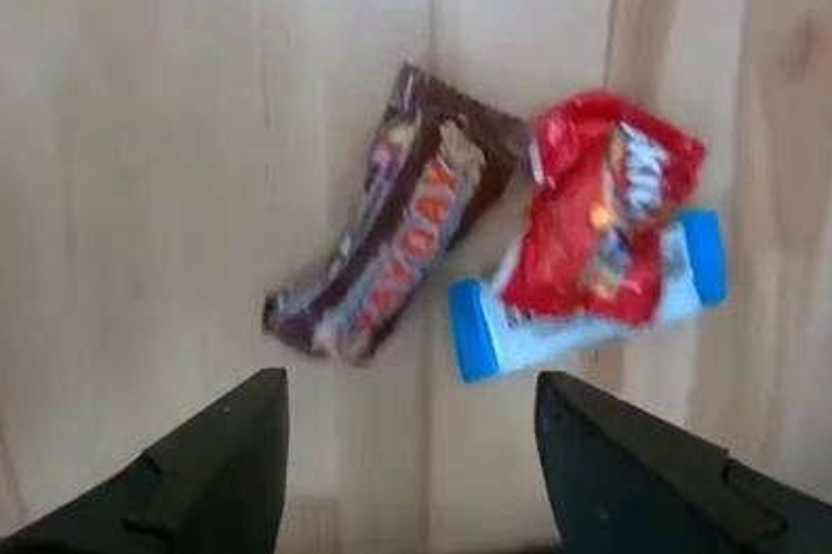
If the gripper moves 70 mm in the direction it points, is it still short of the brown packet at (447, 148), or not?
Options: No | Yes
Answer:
Yes
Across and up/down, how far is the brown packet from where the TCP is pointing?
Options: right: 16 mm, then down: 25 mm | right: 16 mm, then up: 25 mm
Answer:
right: 16 mm, then up: 25 mm
